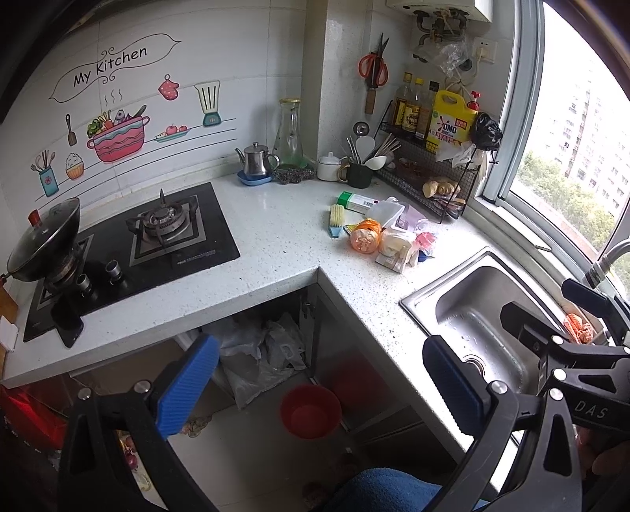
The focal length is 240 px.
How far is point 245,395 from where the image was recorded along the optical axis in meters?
0.846

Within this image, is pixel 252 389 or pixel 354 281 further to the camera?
pixel 252 389

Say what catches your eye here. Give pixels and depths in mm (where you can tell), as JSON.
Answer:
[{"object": "lidded wok", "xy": [43, 246]}, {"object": "grey plastic bag", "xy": [259, 355], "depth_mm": 724}]

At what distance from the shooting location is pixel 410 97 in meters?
0.611

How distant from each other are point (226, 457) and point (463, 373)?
1126 mm

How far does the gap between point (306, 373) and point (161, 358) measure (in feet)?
2.223

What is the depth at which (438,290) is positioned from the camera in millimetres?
453

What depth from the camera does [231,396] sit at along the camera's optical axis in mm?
818

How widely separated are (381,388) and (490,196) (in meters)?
0.686

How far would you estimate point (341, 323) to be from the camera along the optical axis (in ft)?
1.630

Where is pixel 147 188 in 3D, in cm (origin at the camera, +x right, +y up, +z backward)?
(-57.3, 26.0, -62.9)

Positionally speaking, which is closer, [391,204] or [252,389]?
[391,204]

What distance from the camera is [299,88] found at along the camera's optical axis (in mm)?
677

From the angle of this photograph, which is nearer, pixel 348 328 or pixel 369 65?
pixel 348 328

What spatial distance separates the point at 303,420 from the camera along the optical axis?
2.873 ft

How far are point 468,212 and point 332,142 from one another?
51.4 cm

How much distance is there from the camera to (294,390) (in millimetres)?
862

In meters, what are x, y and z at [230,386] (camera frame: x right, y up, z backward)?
(-0.360, -0.497, -0.855)
